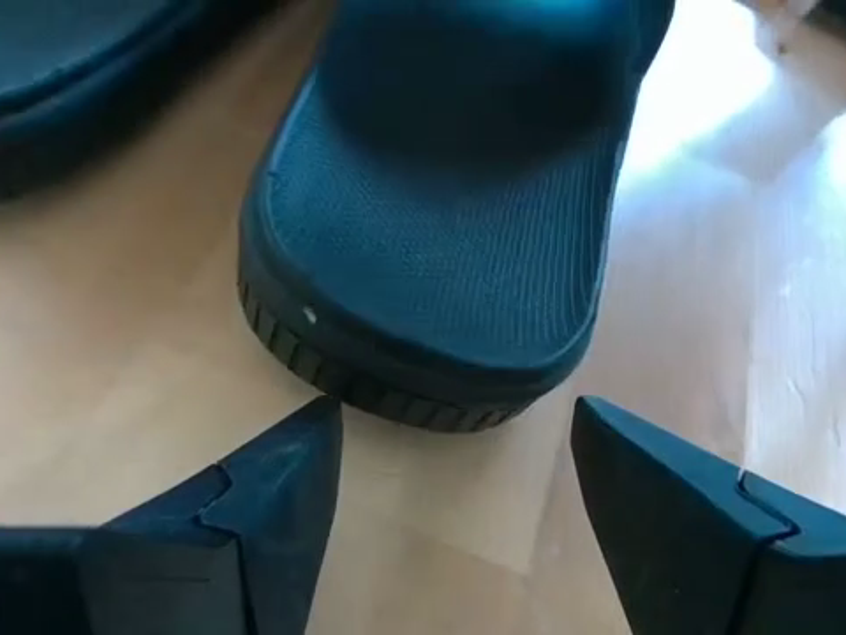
Query: what's the side-to-side gap from the fingers to the black slide near 436,247
(Unit: centimeters)
Result: left 0.4
Query: What's the remaining forward stroke to the black slide near 436,247, in centimeters?
Result: 1.8
